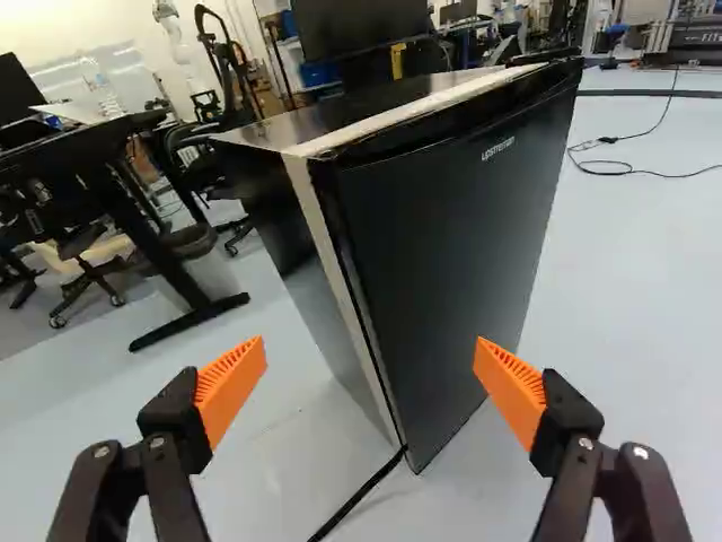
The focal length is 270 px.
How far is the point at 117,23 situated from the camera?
2.828m

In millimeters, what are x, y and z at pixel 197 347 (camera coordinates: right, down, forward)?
(-791, 292, 1213)

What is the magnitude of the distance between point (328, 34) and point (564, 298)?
3.743 m

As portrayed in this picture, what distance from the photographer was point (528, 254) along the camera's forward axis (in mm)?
553

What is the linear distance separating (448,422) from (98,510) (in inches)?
27.78

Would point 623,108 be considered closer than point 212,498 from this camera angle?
No

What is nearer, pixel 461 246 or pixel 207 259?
pixel 461 246

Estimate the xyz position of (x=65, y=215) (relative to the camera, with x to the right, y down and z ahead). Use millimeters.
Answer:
(-1609, -355, 1360)

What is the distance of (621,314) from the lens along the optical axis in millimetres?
937

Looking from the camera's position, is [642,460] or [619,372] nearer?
[642,460]

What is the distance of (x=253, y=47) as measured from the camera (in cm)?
384.3

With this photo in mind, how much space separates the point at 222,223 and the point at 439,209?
7.903 ft

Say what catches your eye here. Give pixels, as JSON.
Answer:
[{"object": "black cable", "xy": [359, 492]}]

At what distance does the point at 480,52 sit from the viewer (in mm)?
5909

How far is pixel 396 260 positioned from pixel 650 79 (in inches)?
224.11

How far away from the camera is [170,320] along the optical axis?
4.605ft

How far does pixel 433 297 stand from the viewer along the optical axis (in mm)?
383

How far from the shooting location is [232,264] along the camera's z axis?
1714 millimetres
